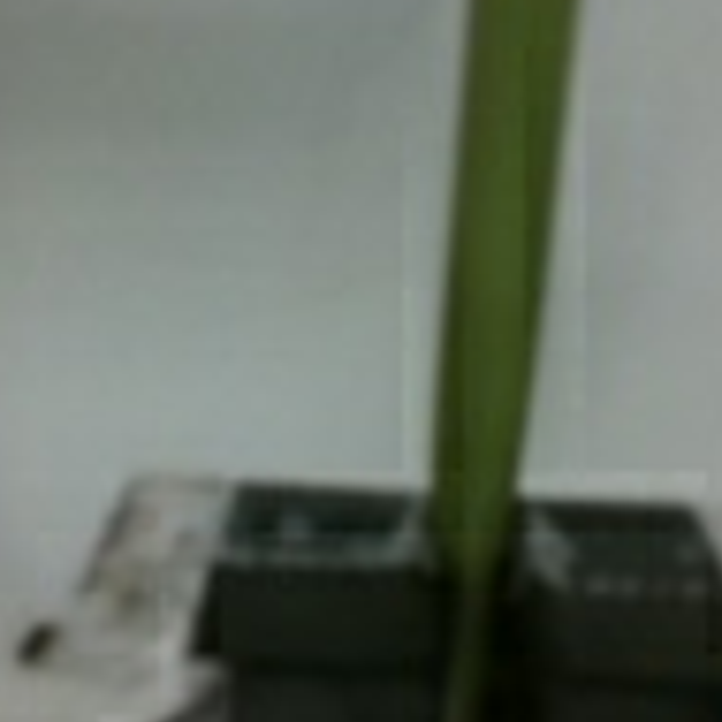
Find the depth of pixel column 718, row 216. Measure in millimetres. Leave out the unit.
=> 201
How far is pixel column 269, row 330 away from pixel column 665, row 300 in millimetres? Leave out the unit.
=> 72
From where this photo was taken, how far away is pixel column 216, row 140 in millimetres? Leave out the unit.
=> 187
